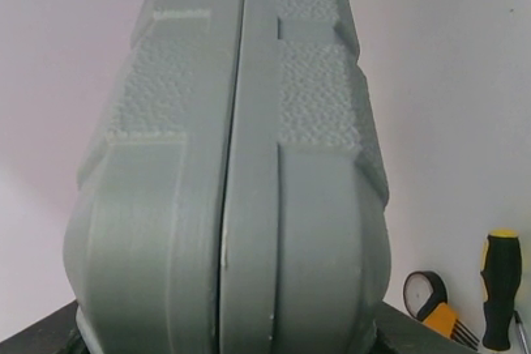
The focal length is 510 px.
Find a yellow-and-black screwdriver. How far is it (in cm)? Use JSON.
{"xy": [502, 251], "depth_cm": 33.1}
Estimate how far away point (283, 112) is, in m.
0.071
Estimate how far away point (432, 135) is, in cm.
42.8
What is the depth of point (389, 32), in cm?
48.8
